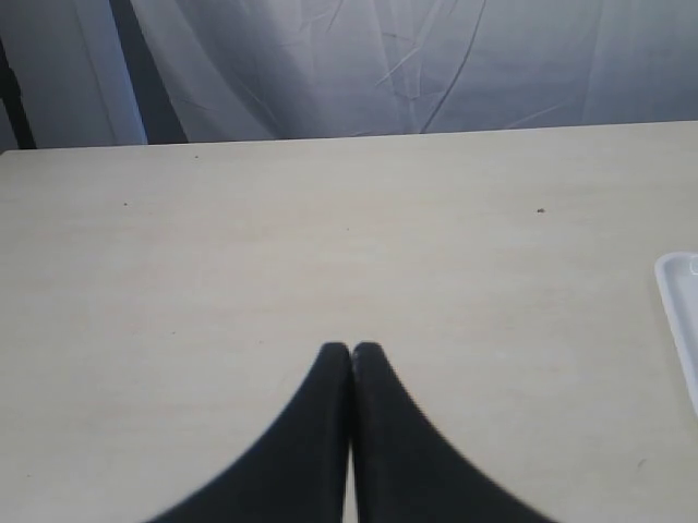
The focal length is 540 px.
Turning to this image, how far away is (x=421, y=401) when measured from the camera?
1.079 feet

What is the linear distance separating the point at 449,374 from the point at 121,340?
22.8 cm

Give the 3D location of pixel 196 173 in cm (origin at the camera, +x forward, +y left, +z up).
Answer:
(57.9, 16.3, 6.8)

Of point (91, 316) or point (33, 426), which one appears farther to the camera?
point (91, 316)

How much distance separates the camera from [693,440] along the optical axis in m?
0.299

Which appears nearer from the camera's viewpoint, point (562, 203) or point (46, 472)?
point (46, 472)

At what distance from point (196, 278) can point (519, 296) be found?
25.2 cm

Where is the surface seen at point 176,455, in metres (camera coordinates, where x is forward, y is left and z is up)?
(0.305, 0.097, -0.123)

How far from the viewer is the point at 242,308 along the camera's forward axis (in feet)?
1.318

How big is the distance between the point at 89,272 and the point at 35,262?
5.5 cm

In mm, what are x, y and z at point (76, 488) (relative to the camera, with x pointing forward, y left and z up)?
(291, 145, -135)

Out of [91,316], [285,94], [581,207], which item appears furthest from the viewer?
[285,94]

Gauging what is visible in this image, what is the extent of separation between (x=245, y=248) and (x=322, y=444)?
396mm

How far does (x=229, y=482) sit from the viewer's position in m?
0.067

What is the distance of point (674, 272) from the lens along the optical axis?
1.349ft

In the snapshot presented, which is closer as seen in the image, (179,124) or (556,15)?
(556,15)

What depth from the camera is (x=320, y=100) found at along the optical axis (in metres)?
0.747

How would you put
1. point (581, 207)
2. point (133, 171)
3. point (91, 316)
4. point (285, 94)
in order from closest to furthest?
1. point (91, 316)
2. point (581, 207)
3. point (133, 171)
4. point (285, 94)

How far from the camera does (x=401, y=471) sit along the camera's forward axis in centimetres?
7.0

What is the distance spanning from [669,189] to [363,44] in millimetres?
394

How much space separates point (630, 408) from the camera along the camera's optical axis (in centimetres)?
31.9

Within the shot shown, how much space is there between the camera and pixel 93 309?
40.8 centimetres

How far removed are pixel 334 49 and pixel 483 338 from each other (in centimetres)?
47.3
